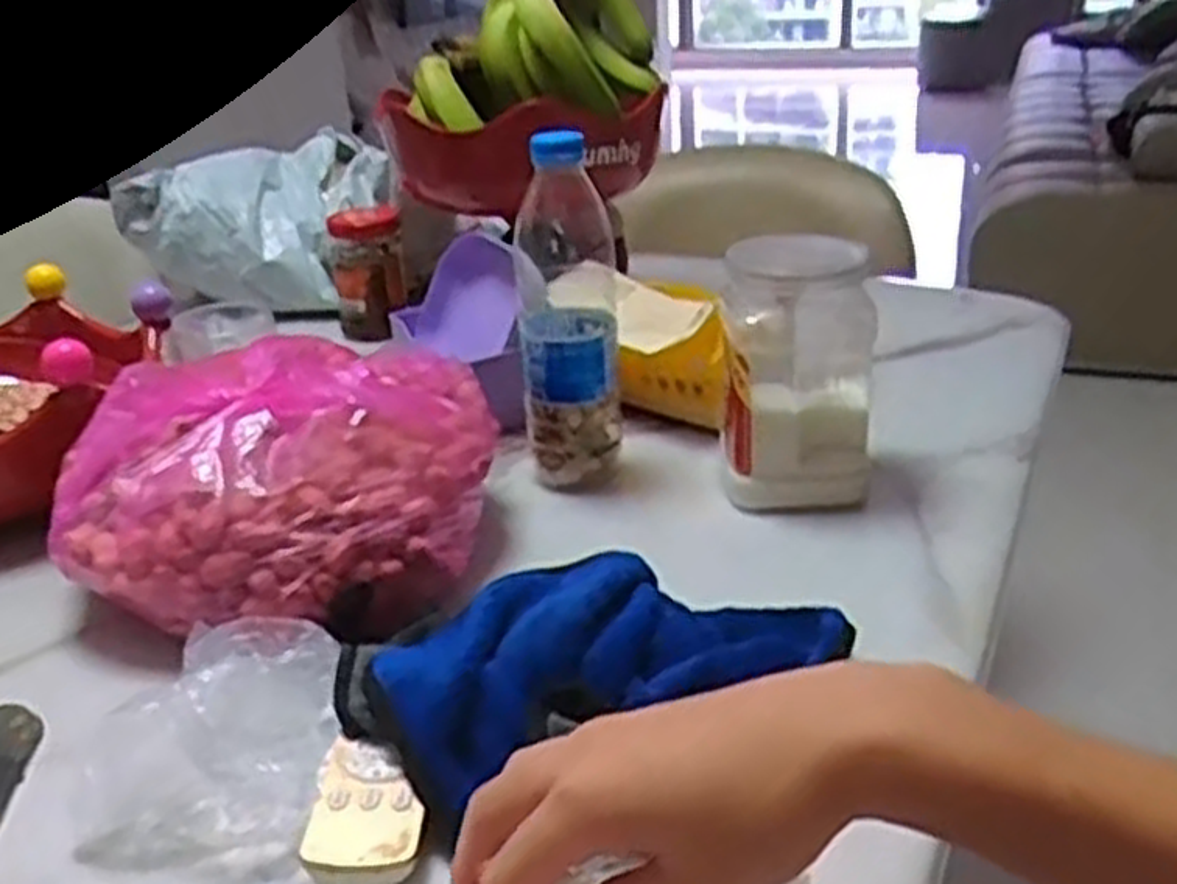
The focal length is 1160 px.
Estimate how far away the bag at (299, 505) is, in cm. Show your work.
Opposite edges: (55, 485), (482, 485)
Physical span ≈ 24.3 cm
Span in pixels = 482 − 55 = 427 px
Depth = focal length × physical span ÷ span in pixels = 1160 × 24.3 ÷ 427 = 66.0 cm
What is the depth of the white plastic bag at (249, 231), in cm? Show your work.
Opposite edges: (118, 231), (389, 169)
Physical span ≈ 26.8 cm
Span in pixels = √((389 − 118)² + (231 − 169)²) = 278 px
Depth = focal length × physical span ÷ span in pixels = 1160 × 26.8 ÷ 278 = 111.8 cm
